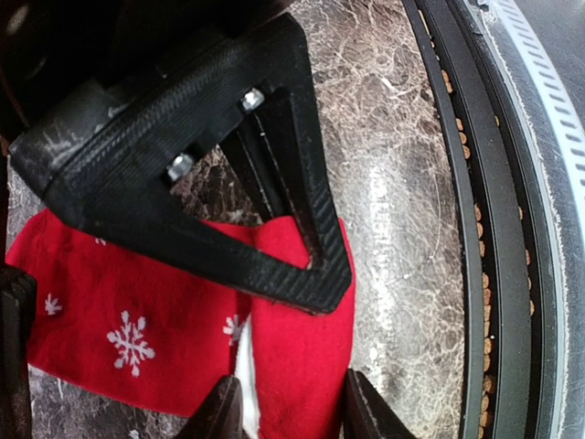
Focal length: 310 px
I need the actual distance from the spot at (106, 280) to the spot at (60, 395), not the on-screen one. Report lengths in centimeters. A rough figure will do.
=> 6 centimeters.
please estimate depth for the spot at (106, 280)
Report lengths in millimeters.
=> 114 millimeters.
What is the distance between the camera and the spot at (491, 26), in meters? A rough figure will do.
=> 0.17 meters.
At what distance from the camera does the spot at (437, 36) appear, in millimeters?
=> 167 millimeters.
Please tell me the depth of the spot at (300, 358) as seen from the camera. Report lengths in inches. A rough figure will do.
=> 3 inches.
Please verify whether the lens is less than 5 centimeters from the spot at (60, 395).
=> No.
